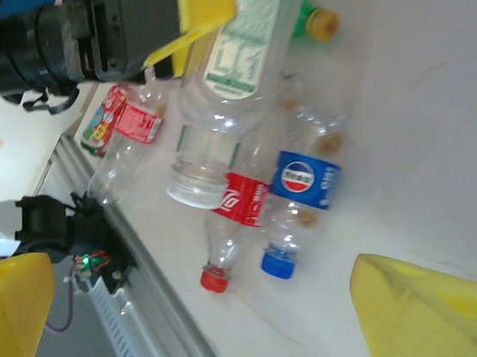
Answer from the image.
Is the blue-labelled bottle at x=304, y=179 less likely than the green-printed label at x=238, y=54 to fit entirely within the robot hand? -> yes
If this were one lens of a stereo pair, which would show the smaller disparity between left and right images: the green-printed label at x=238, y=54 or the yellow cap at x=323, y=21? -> the yellow cap
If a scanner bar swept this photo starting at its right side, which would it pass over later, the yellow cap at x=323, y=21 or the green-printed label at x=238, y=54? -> the green-printed label
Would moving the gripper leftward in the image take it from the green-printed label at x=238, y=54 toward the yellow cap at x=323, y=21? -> no
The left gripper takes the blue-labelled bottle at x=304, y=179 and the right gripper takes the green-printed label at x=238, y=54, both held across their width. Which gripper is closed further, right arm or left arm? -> right arm
